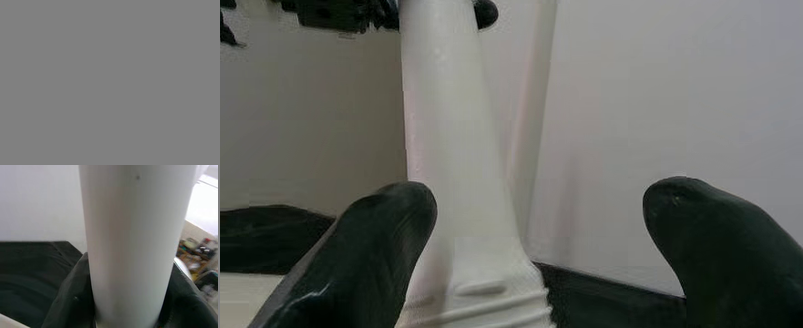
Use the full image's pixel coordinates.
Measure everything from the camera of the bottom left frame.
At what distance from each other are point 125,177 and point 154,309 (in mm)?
53

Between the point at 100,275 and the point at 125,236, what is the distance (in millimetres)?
20

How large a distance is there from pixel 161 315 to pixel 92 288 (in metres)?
0.035

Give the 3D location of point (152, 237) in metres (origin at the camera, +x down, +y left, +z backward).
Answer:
(-0.003, -0.016, -0.052)

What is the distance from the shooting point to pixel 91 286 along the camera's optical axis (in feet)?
0.205

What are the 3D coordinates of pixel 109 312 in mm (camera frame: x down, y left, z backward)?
(29, 0, -59)

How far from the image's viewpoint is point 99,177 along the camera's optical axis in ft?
0.149

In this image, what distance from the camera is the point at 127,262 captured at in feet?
0.182

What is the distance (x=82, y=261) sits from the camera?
7.2 centimetres

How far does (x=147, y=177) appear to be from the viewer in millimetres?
43

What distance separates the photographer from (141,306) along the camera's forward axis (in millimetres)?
57

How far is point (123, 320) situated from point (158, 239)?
37 mm

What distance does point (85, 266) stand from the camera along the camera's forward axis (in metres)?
0.069

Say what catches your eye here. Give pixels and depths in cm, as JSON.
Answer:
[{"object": "leg", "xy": [136, 246], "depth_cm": 5.2}]

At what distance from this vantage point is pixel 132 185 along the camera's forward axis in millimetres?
44
